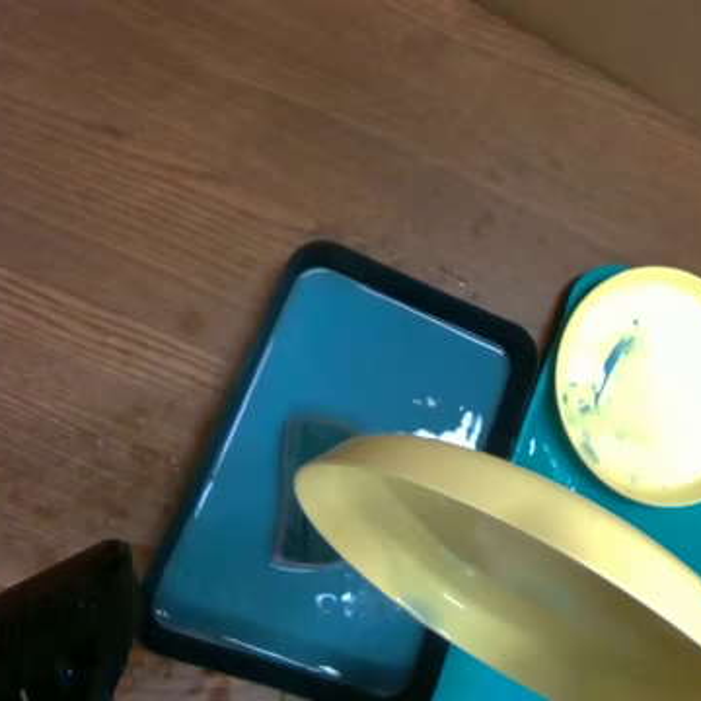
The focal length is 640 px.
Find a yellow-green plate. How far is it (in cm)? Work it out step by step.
Location: (663, 372)
Opposite edges: (662, 267), (662, 505)
Size in pixels = 505 - 267 = 238 px
Actual size ≈ 18.9 cm
Depth = focal length × actual size / size in pixels = 640 × 18.9 / 238 = 50.8 cm
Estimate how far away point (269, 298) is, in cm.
44.9
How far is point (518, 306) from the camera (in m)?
0.50
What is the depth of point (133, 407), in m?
0.41
